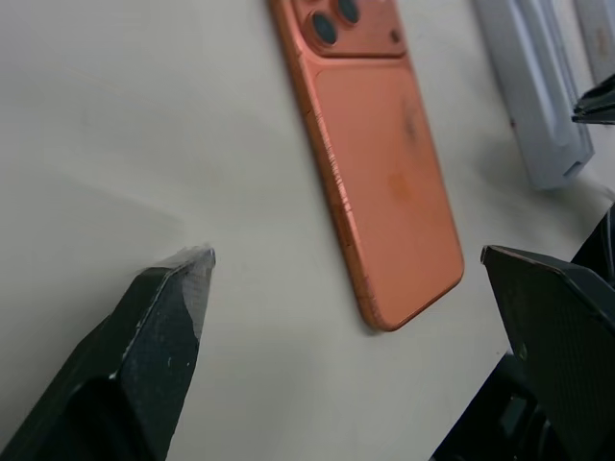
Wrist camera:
- Can you tell how far point 562,264 is from the camera?
- 7.5 cm
- Identify whichever of point 146,329 and point 411,99 lies farther from the camera.
- Point 411,99
- camera to point 541,43 distance pls
- 26.2 cm
- Which one is closer to the lens, point 143,444 or point 505,111, in this image?
- Point 143,444
- How much distance separates the camera from point 319,140?
- 13.8 cm
- Between point 143,444 and point 541,43, how far is it?
- 32.4 cm
